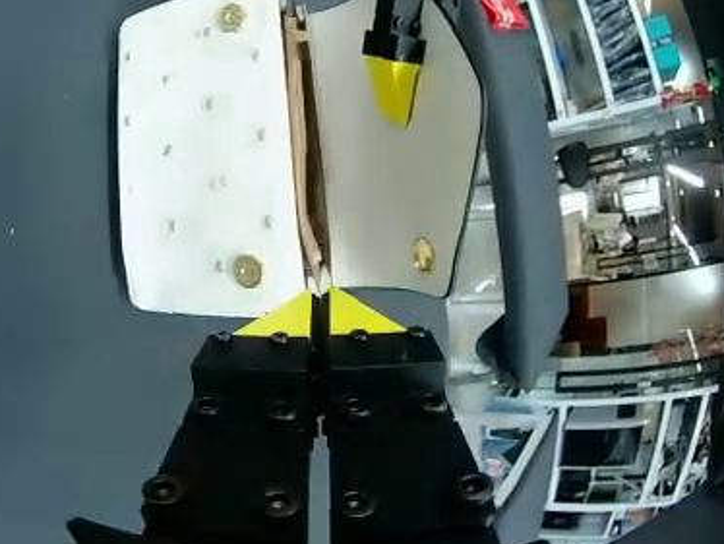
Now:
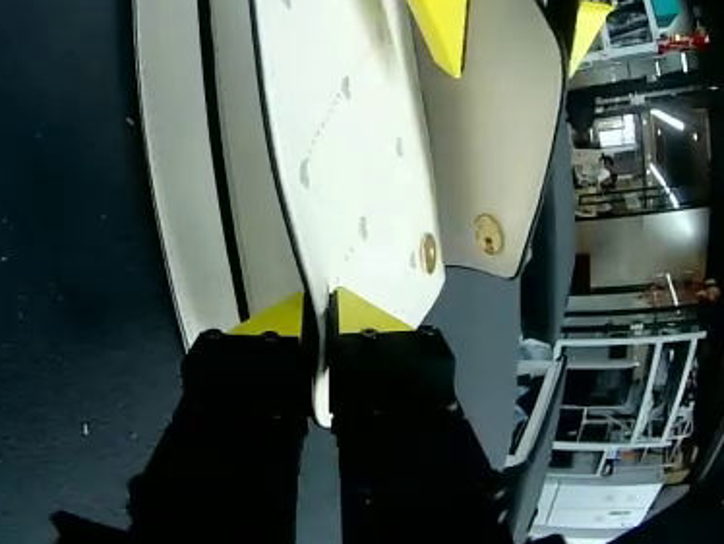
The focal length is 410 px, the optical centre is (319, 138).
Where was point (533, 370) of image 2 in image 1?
[522, 424]
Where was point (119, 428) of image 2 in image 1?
[30, 239]
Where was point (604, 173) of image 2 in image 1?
[626, 237]
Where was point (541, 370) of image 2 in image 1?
[529, 424]
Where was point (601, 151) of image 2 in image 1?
[623, 215]
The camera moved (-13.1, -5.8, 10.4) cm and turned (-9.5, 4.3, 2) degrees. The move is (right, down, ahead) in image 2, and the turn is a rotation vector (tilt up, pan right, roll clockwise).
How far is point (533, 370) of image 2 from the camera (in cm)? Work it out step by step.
In image 1: (522, 424)
Lens distortion: too large to triangulate
Depth by eye: about 136.9 cm
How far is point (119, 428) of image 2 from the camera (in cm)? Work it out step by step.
In image 1: (30, 239)
Lens distortion: too large to triangulate
Depth by eye: about 9.7 cm
